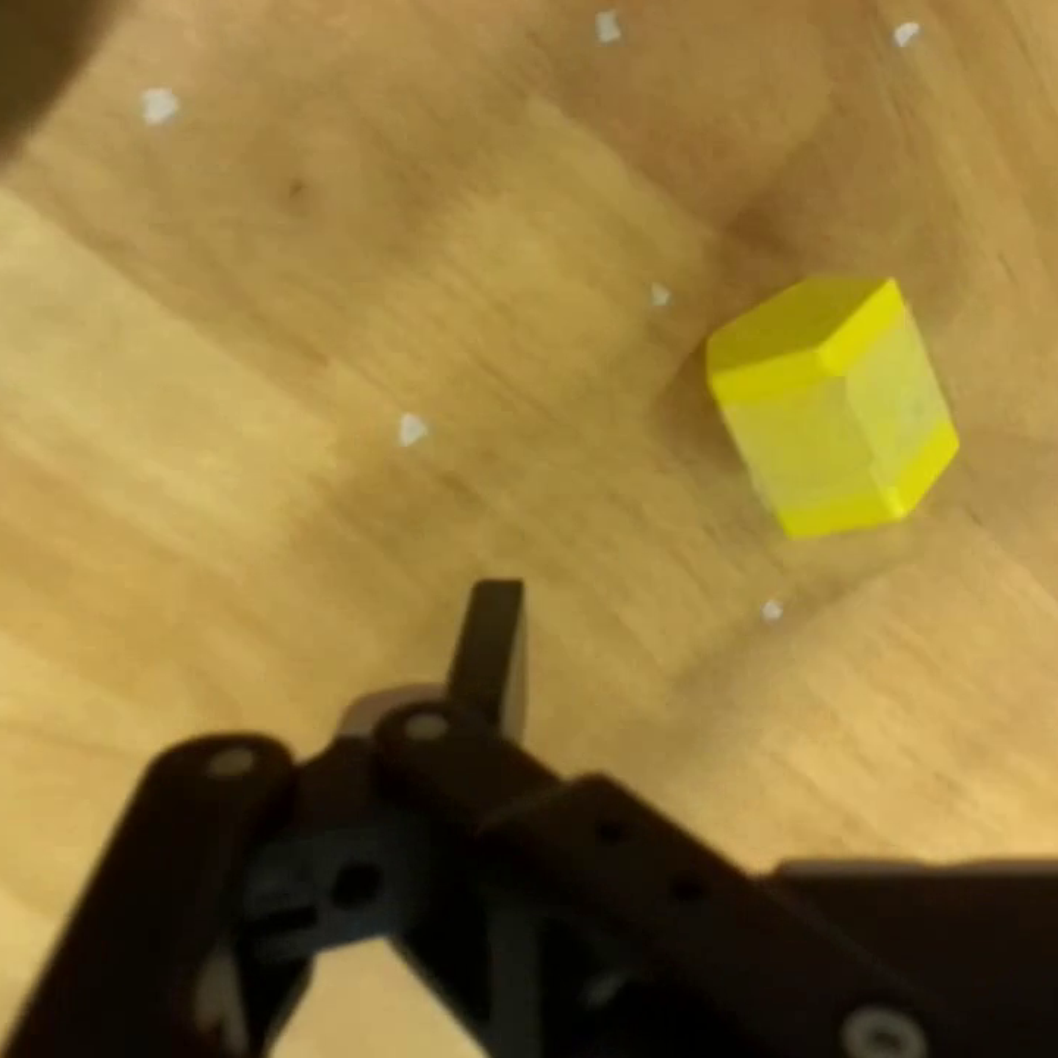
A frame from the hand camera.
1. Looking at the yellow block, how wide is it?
About 4.0 cm.
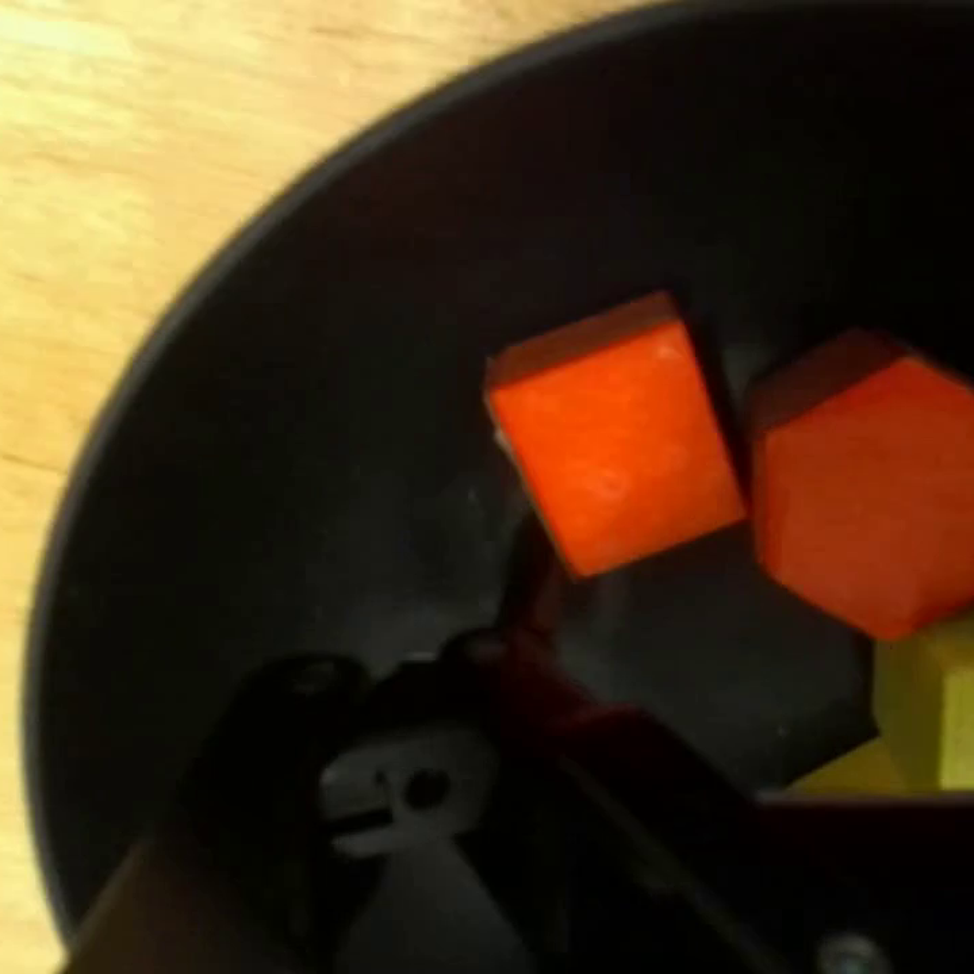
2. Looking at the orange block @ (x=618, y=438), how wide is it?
About 2.8 cm.
